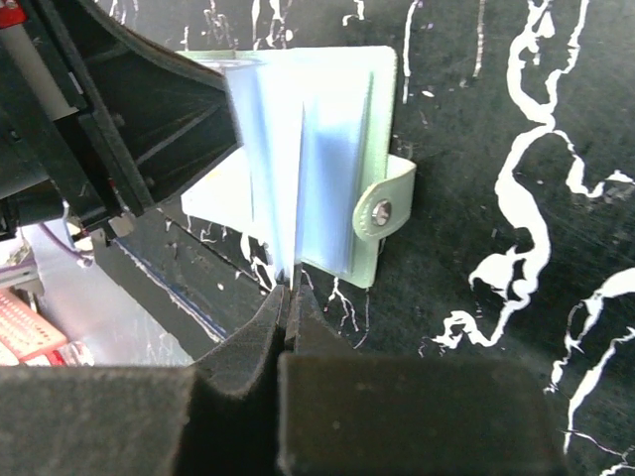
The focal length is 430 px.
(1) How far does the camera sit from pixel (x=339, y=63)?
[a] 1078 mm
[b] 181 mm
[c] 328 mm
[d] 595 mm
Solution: [b] 181 mm
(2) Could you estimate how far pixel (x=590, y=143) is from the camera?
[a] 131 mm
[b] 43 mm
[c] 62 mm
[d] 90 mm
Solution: [a] 131 mm
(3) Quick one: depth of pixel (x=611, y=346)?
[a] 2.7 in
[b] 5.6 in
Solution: [b] 5.6 in
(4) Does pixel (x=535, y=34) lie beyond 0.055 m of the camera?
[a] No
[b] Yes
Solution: [b] Yes
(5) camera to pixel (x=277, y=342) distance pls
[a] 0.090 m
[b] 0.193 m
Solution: [a] 0.090 m
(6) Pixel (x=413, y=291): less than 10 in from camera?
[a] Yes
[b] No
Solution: [a] Yes
